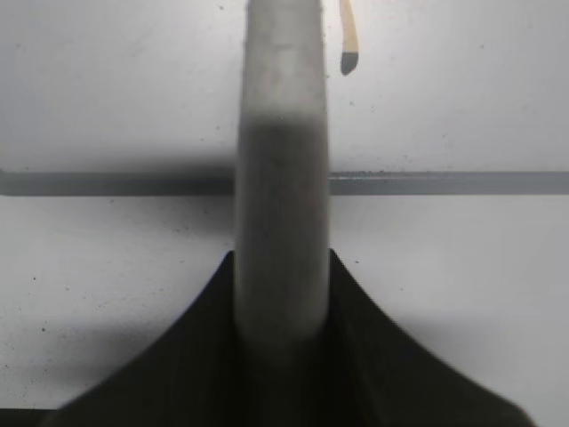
Operator: From the camera's point of view, is the spot at [51, 380] or the pale knife handle at [349, 30] farther away?
Robot: the spot at [51, 380]
Operator: What depth would a depth sensor at the camera report for the spot at [420, 172]?
Robot: about 14.0 cm
Operator: For the log: distance between the pale knife handle at [349, 30] and the spot at [507, 128]?
Robot: about 5.7 cm
Operator: Compute the depth of the spot at [532, 390] in camera coordinates.
Robot: about 16.5 cm
Operator: Check whether the distance from the camera to the spot at [418, 201] is below 37 cm.
Robot: yes
Operator: What's the distance to the spot at [507, 128] from the camera position?
Robot: about 13.6 cm
Operator: Distance of the spot at [554, 213] from the lens?
Robot: about 14.9 cm
